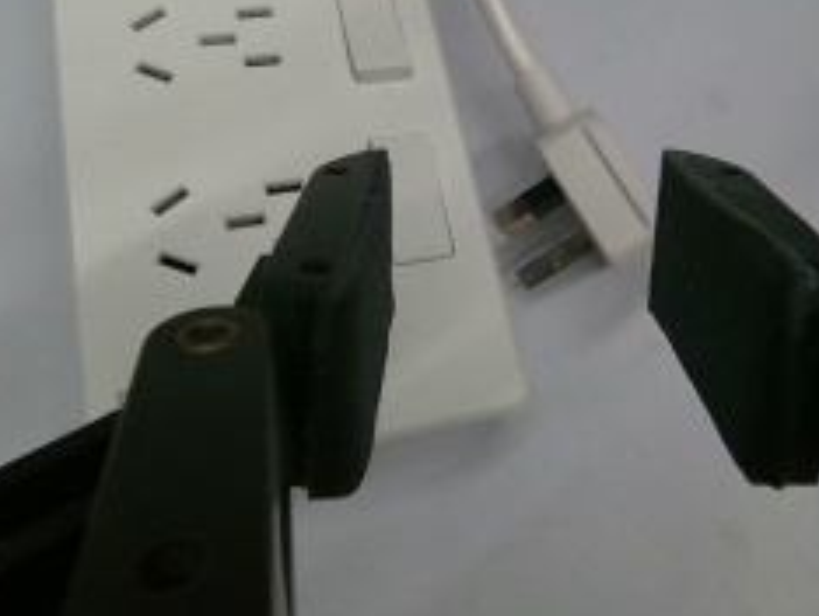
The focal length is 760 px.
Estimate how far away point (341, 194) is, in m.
0.097
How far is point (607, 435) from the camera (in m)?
0.181
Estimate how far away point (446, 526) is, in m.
0.165
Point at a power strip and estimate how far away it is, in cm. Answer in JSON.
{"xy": [246, 50], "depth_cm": 17.2}
